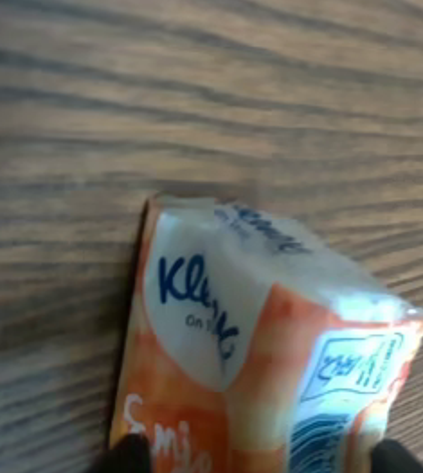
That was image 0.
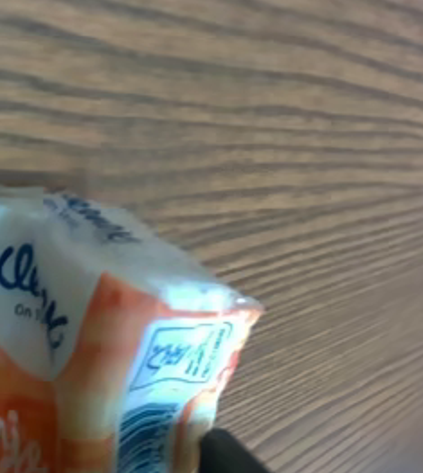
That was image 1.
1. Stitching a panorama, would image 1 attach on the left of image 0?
No
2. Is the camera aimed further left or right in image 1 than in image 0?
Right
